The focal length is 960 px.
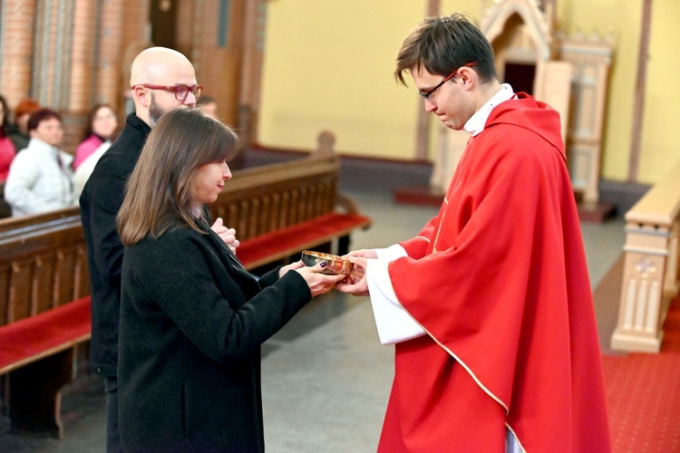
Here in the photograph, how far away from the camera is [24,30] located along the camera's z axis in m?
9.42

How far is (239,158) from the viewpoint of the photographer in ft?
45.4

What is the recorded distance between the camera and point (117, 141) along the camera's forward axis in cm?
279

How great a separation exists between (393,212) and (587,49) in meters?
3.35

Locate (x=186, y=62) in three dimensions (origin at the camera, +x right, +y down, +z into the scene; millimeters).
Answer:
(-450, -479, 2814)

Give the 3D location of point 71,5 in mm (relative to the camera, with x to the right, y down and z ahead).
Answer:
(-2738, -2249, 9797)

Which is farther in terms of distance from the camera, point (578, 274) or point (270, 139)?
point (270, 139)

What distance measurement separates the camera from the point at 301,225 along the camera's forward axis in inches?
304

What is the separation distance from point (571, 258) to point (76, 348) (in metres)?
3.22

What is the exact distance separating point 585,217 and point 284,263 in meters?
5.43

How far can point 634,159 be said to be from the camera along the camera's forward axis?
12656mm

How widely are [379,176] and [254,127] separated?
7.01ft

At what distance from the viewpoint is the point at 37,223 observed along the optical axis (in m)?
4.46

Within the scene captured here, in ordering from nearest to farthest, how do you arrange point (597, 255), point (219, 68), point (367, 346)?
1. point (367, 346)
2. point (597, 255)
3. point (219, 68)

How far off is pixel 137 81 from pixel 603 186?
1062 centimetres

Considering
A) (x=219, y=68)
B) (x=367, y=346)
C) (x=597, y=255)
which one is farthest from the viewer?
(x=219, y=68)

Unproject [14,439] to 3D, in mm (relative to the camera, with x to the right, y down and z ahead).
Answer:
(-1411, 924, 4164)

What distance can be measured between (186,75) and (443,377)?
1146 millimetres

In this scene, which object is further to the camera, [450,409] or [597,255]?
[597,255]

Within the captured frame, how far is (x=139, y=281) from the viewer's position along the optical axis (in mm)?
2088

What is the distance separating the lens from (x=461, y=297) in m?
2.24

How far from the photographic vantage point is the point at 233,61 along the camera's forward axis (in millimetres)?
13711
